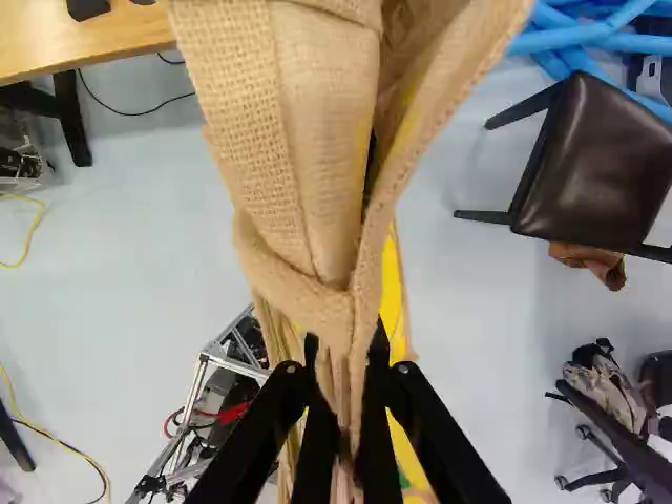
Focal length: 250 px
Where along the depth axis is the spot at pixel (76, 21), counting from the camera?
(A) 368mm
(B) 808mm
A
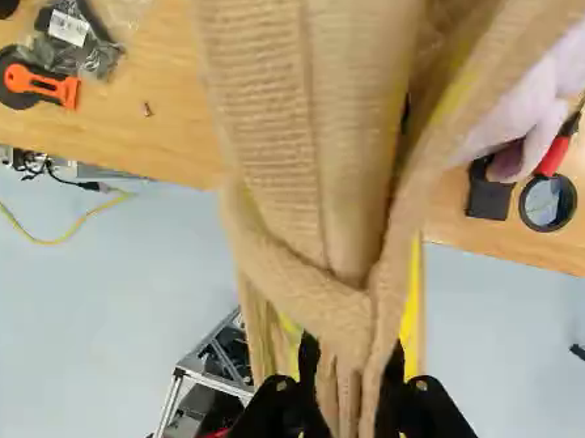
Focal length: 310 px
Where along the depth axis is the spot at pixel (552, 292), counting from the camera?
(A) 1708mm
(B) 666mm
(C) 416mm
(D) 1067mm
D
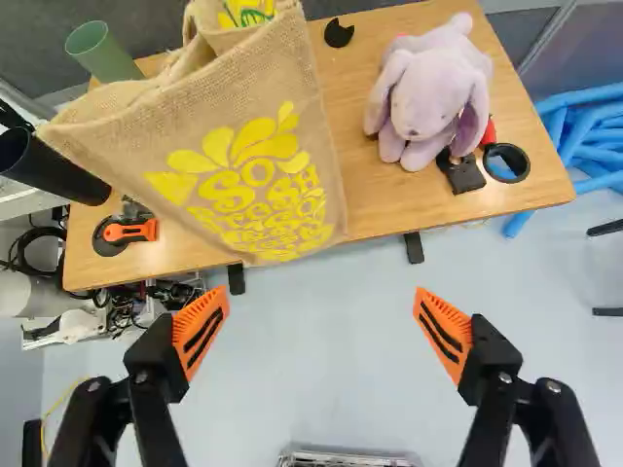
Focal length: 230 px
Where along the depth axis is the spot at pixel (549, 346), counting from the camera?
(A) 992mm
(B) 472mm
A
